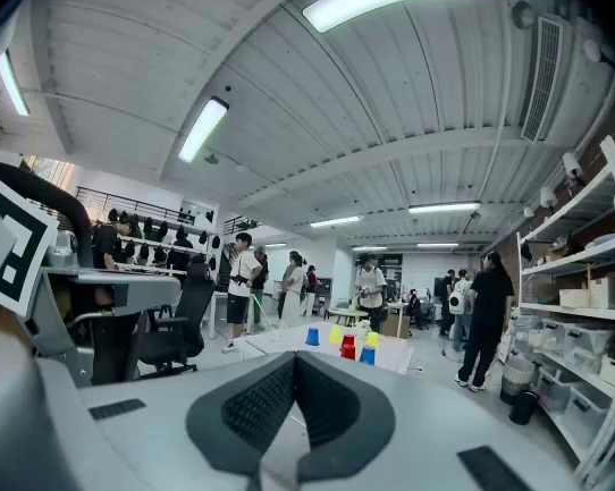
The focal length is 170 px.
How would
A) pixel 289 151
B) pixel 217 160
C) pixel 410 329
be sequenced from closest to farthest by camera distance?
pixel 217 160 → pixel 289 151 → pixel 410 329

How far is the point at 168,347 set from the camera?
948 mm

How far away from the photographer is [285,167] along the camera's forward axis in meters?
2.768

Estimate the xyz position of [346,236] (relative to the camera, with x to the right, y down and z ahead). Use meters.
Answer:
(1.350, -0.323, 5.892)

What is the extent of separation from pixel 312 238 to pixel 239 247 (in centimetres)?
341.5

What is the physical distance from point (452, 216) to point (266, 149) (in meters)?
4.040

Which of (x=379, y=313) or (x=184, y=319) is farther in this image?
(x=379, y=313)

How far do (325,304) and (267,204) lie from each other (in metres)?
3.402

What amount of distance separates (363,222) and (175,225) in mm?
4143

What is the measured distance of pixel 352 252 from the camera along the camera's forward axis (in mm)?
6019

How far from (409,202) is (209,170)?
397.1 centimetres

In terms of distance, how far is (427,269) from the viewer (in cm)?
527.0

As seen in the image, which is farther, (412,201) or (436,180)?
(412,201)

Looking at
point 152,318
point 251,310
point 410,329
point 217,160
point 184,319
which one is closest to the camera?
point 184,319

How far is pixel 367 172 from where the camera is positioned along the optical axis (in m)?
2.696

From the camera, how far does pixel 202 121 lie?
54.82 inches

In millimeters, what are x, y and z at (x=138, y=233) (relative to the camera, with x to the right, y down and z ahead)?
(-2701, -291, 2072)

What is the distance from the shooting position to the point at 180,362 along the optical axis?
93.0 cm

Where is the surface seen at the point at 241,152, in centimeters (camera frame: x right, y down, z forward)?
(-98.9, -145.1, 240.0)

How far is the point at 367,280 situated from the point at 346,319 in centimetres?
72.0

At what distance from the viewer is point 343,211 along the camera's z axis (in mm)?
4236

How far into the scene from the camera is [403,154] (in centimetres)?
189.4

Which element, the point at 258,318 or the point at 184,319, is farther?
the point at 258,318
